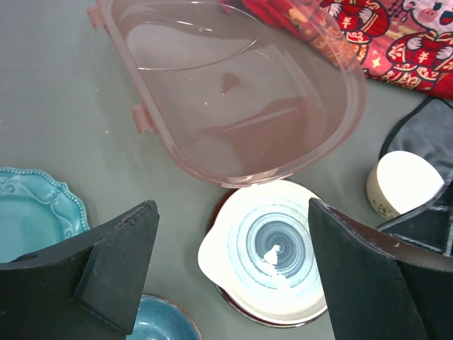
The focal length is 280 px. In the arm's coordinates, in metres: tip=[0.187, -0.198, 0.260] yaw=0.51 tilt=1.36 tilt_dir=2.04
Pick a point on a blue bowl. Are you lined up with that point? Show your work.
Blue bowl: at (161, 320)
Going straight down, the gripper lands at: (194, 270)
Error right in the image ~ -0.036 m
Error up in the image ~ -0.058 m
Image right, in the arm's axes = (cos(yaw), sin(yaw)) = (cos(0.51), sin(0.51)) = (0.873, 0.488)
Image up, in the arm's axes = (-sin(yaw), cos(yaw)) = (-0.488, 0.873)
Move = error right * image right + error up * image up = -0.036 * (0.873, 0.488) + (-0.058) * (-0.488, 0.873) = (-0.003, -0.068) m
Target = tip + move = (0.187, -0.198) + (-0.003, -0.068) = (0.184, -0.266) m
Length of the move = sqrt((-0.003)**2 + (-0.068)**2) = 0.068 m
Lined up (within 0.02 m)? 0.068 >= 0.02, so no
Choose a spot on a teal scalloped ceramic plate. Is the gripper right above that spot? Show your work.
Teal scalloped ceramic plate: at (41, 214)
Going straight down, the gripper lands at: (194, 270)
Error right in the image ~ -0.200 m
Error up in the image ~ 0.059 m
Image right, in the arm's axes = (cos(yaw), sin(yaw)) = (cos(0.51), sin(0.51)) = (0.873, 0.488)
Image up, in the arm's axes = (-sin(yaw), cos(yaw)) = (-0.488, 0.873)
Move = error right * image right + error up * image up = -0.200 * (0.873, 0.488) + 0.059 * (-0.488, 0.873) = (-0.203, -0.046) m
Target = tip + move = (0.187, -0.198) + (-0.203, -0.046) = (-0.016, -0.244) m
Length of the move = sqrt((-0.203)**2 + (-0.046)**2) = 0.208 m
Lined up (within 0.02 m)? 0.208 >= 0.02, so no
